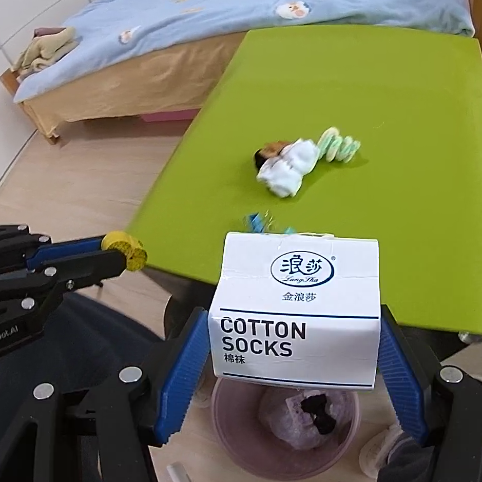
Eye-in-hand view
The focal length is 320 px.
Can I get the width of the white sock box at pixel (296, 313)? About 0.06 meters
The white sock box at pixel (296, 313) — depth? About 0.11 meters
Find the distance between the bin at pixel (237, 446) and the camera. About 0.38 meters
